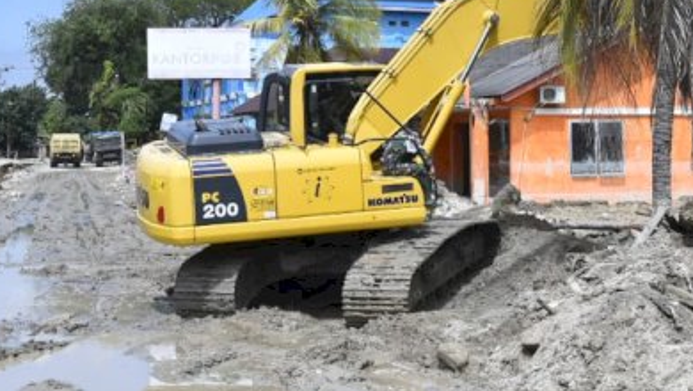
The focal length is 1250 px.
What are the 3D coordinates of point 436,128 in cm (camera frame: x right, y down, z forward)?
(99, -73, 1371)

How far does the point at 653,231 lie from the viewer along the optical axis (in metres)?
12.3

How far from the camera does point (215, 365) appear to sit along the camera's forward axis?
1095 centimetres

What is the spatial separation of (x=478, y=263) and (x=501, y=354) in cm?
417

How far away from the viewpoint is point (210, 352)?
37.4 ft

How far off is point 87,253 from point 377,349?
36.1 feet

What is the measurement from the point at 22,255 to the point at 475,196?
10.0 metres

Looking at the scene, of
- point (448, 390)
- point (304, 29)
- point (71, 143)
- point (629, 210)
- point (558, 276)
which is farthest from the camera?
point (71, 143)

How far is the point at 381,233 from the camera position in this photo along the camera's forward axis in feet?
43.2

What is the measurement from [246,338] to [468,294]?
2.64 metres

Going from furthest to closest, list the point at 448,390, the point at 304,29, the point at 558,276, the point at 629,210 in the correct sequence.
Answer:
the point at 304,29
the point at 629,210
the point at 558,276
the point at 448,390

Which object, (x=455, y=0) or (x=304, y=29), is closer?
(x=455, y=0)

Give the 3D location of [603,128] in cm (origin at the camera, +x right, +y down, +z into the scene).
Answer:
(566, -146, 2733)

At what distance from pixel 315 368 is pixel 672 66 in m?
5.10

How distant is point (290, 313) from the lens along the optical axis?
1303 cm

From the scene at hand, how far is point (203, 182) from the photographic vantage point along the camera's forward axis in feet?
40.8

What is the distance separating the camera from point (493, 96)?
1025 inches

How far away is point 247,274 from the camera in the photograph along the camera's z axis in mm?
13430

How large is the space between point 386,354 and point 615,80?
4.97 m

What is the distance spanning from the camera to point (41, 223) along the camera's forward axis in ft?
90.3

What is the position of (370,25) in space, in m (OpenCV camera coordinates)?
(0.61, -4.33, 31.76)

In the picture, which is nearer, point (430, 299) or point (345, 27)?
point (430, 299)

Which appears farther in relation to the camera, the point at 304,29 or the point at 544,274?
the point at 304,29
